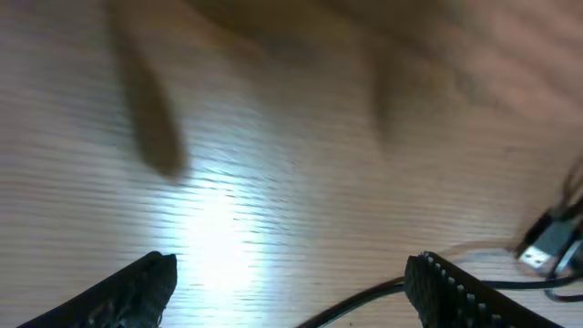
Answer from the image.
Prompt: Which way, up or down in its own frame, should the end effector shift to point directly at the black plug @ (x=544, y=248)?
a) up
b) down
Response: b)

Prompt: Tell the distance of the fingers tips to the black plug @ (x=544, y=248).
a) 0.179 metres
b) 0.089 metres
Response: a)

